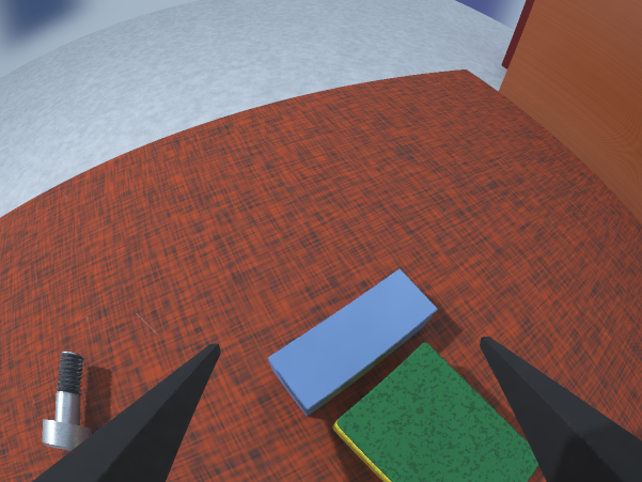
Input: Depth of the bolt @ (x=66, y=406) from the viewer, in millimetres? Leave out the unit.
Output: 133
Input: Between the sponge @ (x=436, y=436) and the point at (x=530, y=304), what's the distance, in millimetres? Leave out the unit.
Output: 134
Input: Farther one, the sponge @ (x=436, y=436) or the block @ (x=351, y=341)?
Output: block
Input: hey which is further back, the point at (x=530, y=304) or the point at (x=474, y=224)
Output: point at (x=474, y=224)
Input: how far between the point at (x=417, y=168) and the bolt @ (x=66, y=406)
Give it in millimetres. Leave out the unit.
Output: 308
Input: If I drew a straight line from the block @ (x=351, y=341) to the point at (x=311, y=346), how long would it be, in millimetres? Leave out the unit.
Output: 20
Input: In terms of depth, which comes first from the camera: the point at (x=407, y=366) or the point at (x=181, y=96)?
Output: point at (x=407, y=366)
